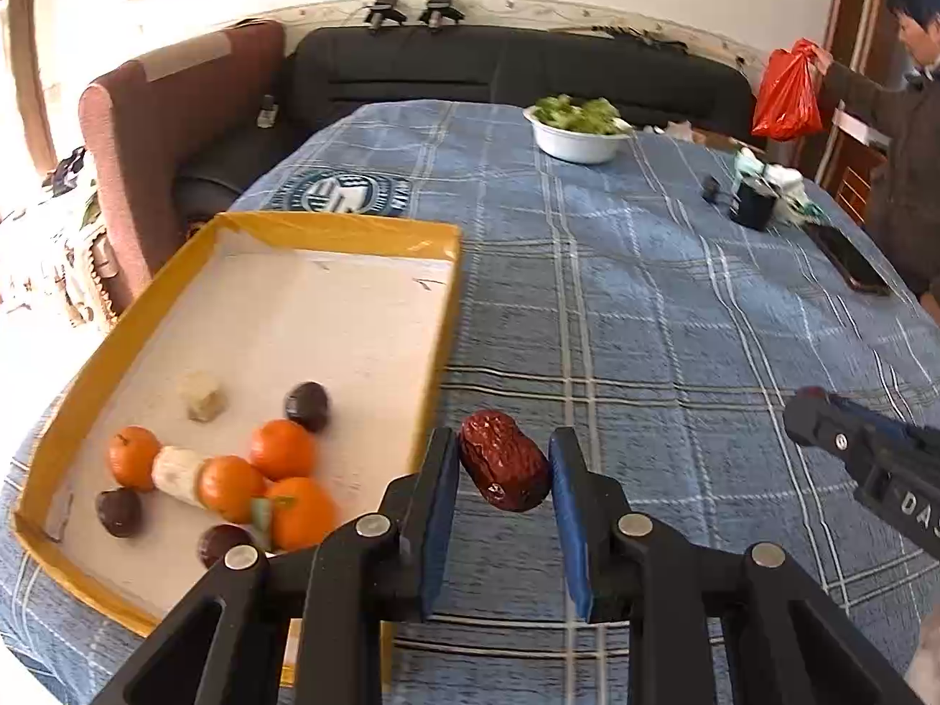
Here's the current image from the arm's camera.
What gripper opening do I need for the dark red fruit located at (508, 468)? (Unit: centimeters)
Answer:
1.9 centimeters.
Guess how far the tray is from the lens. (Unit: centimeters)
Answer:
30.9 centimeters.
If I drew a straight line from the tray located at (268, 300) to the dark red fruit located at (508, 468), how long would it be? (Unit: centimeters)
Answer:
27.8 centimeters.
